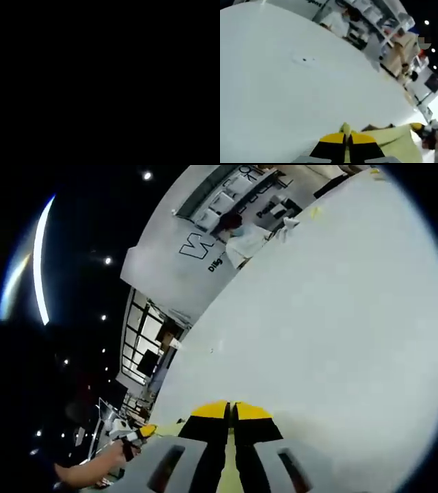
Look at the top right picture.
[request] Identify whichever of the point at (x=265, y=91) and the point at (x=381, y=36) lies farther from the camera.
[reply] The point at (x=381, y=36)
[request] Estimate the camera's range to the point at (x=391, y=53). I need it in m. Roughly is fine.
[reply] ~1.2 m
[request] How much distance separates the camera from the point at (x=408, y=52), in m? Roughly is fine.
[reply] ~1.0 m
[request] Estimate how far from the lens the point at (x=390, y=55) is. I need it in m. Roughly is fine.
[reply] ~1.2 m
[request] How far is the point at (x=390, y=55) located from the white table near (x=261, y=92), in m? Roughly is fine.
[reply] ~1.5 m
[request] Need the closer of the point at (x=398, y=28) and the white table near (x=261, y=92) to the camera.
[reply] The white table near (x=261, y=92)
